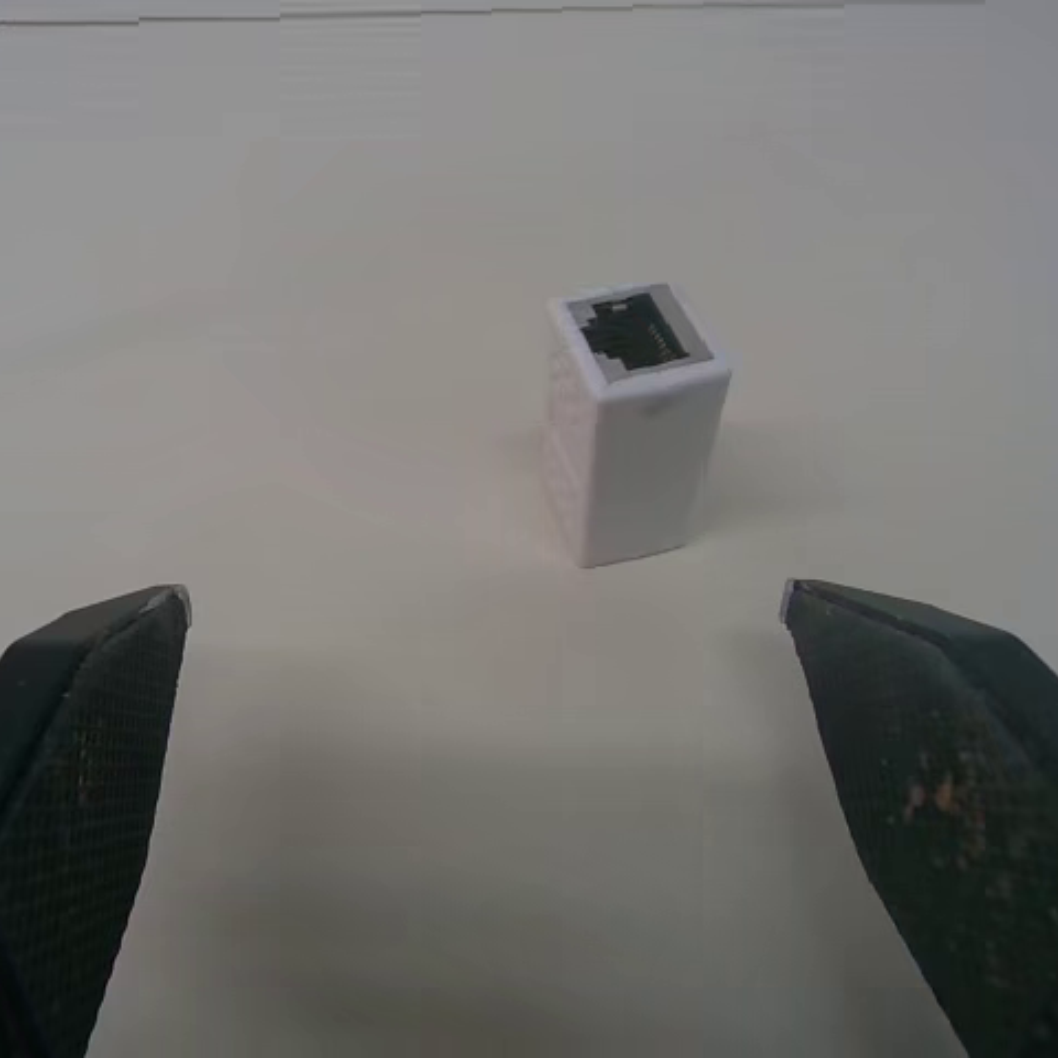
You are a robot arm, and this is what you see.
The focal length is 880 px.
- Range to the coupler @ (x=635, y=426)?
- 11.0 cm
